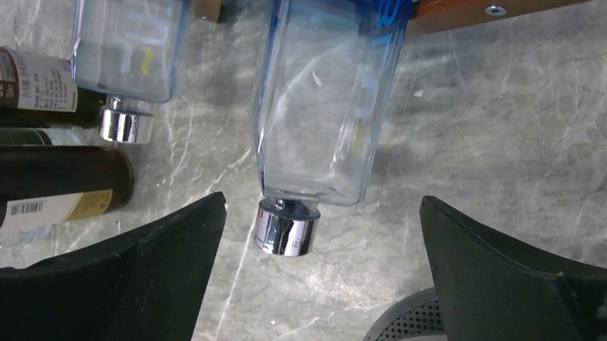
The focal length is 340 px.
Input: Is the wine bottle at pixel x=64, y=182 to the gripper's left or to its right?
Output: Left
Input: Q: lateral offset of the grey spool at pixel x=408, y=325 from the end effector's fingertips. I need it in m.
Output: Right 0.057 m
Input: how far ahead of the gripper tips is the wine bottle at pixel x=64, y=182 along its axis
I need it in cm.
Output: 9.3 cm
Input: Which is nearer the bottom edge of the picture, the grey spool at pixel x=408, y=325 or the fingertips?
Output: The grey spool at pixel x=408, y=325
